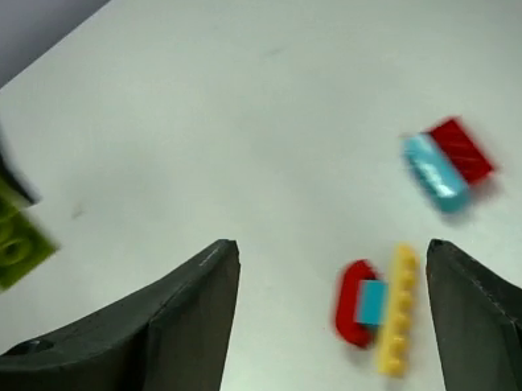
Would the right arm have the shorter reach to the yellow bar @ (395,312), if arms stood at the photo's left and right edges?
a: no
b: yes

b

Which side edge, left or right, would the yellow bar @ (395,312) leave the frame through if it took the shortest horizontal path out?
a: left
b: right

b

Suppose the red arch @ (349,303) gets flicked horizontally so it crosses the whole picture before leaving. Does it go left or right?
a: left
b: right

a

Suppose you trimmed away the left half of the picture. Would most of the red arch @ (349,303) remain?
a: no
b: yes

b

